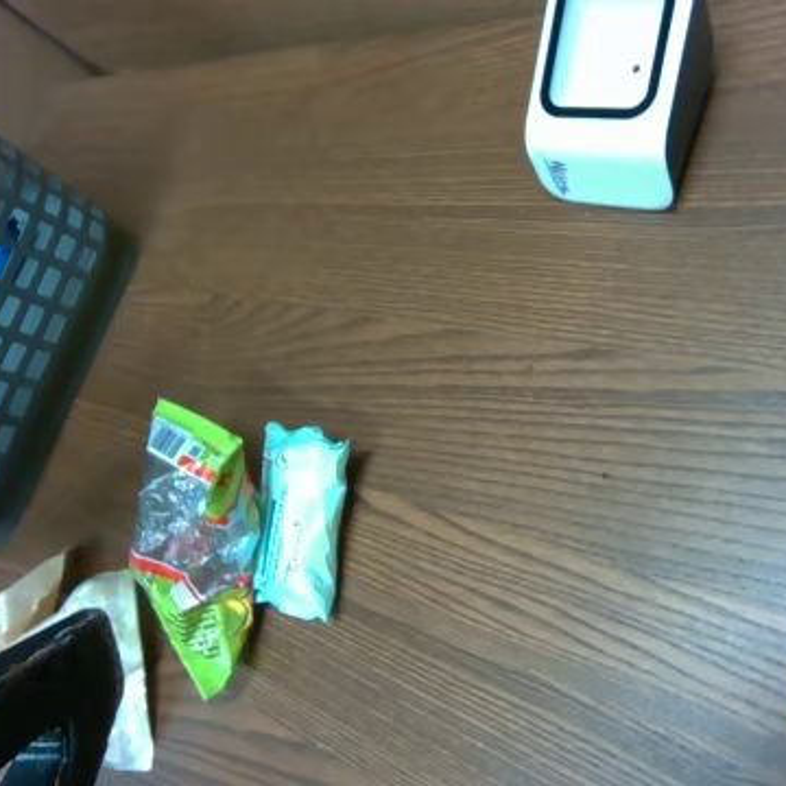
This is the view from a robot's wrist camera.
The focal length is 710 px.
Query: How much length does the green packet at x=197, y=509 have? [cm]
Result: roughly 16.9 centimeters
Query: the depth at the green packet at x=197, y=509? [cm]
Result: roughly 46.6 centimeters
